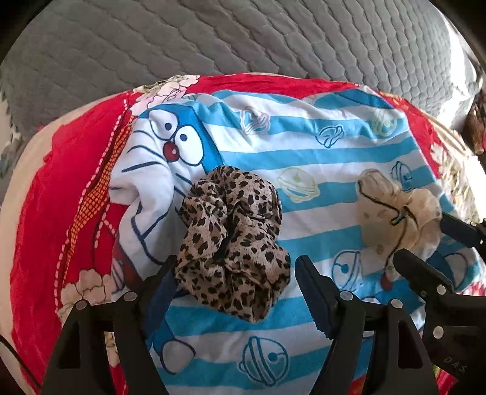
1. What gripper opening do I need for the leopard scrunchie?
Around 6.3 cm across.
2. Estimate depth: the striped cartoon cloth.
I'd say 18.0 cm.
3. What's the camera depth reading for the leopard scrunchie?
The camera is 11.4 cm from the leopard scrunchie.
